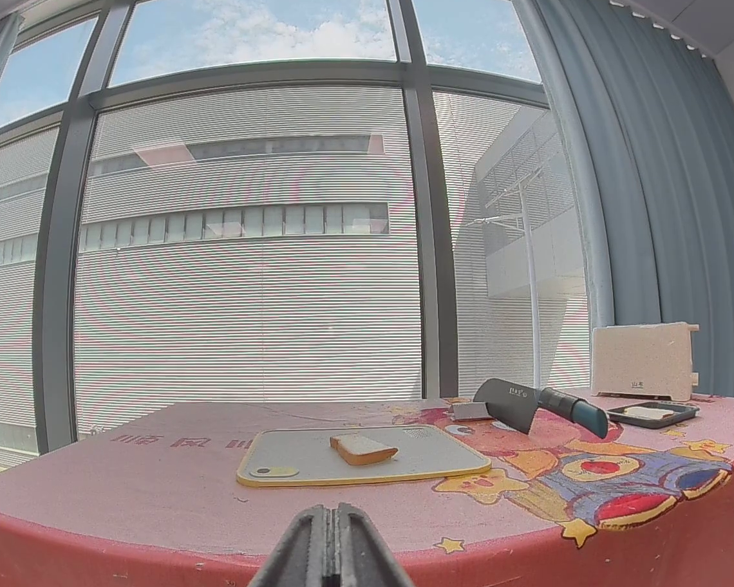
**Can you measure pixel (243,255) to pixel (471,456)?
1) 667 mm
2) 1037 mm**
2) 1037 mm

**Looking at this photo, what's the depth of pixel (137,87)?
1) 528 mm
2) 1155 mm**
2) 1155 mm

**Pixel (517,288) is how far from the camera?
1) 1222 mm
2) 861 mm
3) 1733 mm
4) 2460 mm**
1) 1222 mm

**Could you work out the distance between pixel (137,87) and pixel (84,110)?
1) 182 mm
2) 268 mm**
2) 268 mm

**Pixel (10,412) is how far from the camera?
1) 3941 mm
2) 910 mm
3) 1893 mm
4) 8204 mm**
2) 910 mm

